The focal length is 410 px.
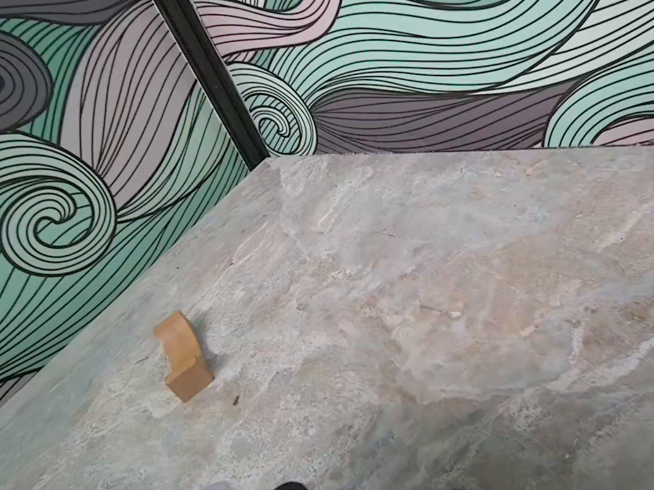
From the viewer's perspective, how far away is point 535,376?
0.736 ft

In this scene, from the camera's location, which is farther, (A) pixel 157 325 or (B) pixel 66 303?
(B) pixel 66 303

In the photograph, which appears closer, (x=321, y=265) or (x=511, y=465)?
(x=511, y=465)

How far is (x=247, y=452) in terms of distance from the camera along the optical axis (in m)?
0.277

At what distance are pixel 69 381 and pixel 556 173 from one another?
1.394 ft

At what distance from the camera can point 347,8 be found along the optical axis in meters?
0.427

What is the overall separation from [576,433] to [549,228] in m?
0.131

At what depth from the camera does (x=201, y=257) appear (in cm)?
42.5

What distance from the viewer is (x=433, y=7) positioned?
1.231 feet

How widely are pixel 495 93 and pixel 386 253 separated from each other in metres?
0.201

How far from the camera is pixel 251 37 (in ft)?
1.691

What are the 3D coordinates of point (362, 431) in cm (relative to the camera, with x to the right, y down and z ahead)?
(2.4, 10.0, 25.2)

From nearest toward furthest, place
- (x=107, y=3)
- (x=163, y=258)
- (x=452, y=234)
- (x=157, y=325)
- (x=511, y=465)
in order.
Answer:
(x=511, y=465) → (x=452, y=234) → (x=157, y=325) → (x=163, y=258) → (x=107, y=3)

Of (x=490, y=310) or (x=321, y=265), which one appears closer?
(x=490, y=310)

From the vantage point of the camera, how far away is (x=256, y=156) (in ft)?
2.072

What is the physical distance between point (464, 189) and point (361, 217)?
95 millimetres

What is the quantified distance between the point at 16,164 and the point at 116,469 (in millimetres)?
316

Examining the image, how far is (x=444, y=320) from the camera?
270 mm

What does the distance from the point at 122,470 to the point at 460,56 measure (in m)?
0.416

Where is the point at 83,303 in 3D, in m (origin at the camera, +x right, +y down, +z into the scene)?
(-0.268, 0.058, 0.541)

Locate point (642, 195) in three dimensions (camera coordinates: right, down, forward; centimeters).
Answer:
(22.5, -3.2, 25.9)

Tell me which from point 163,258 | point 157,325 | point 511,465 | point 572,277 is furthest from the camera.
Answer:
point 163,258

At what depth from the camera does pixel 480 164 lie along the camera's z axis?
354 millimetres
